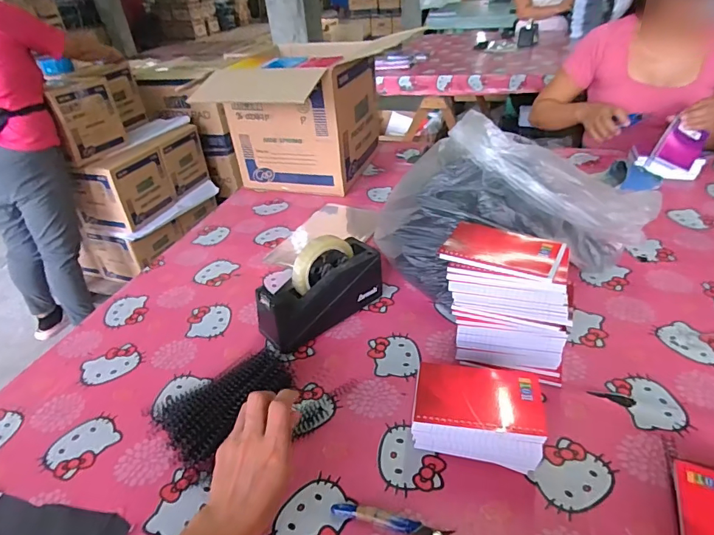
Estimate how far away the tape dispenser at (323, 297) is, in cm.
68.9
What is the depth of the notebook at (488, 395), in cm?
48.3
